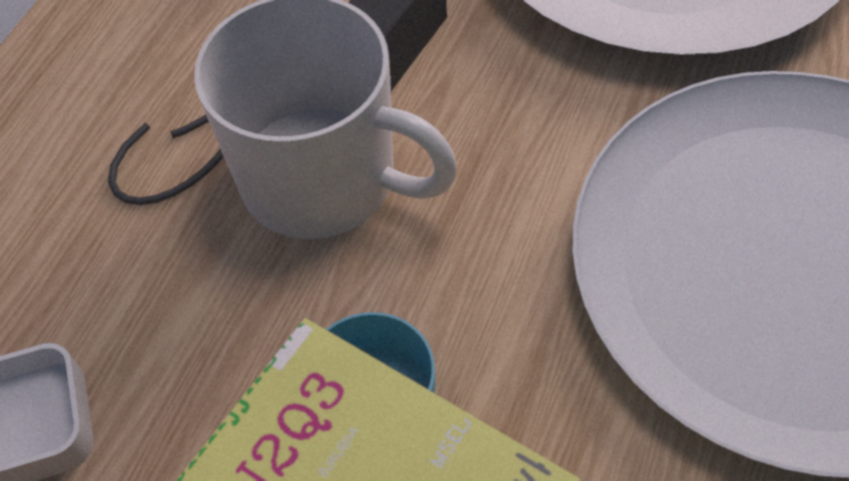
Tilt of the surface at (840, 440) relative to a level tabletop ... 18 deg
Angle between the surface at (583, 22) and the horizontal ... 26 deg
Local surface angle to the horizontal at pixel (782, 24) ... 25 deg
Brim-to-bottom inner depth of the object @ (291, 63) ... 7.5 centimetres
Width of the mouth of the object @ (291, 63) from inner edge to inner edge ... 8.0 centimetres
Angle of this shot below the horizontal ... 58 deg
